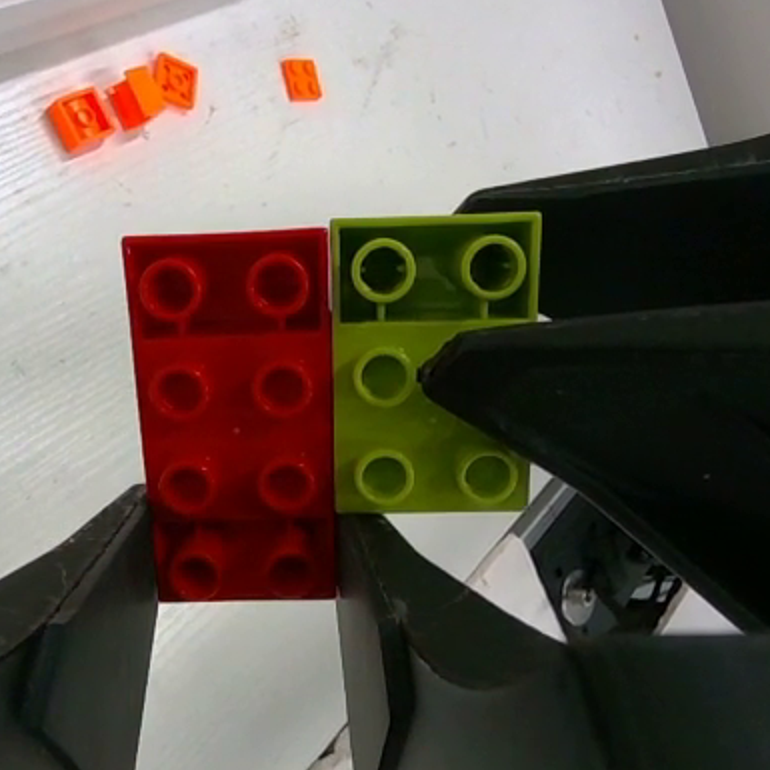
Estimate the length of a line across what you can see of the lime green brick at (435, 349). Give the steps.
Actual span ≈ 4.6 cm
Edges: (435, 218), (435, 510)
Span in pixels = 510 - 218 = 292 px
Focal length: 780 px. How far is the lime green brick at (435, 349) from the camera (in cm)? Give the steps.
Depth = focal length · actual span / span in pixels = 780 · 4.6 / 292 = 12.3 cm
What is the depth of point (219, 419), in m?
0.127
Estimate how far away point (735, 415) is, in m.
0.104
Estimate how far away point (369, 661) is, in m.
0.104
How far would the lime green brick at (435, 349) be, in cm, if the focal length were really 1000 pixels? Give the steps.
Depth = focal length · actual span / span in pixels = 1000 · 4.6 / 292 = 15.8 cm
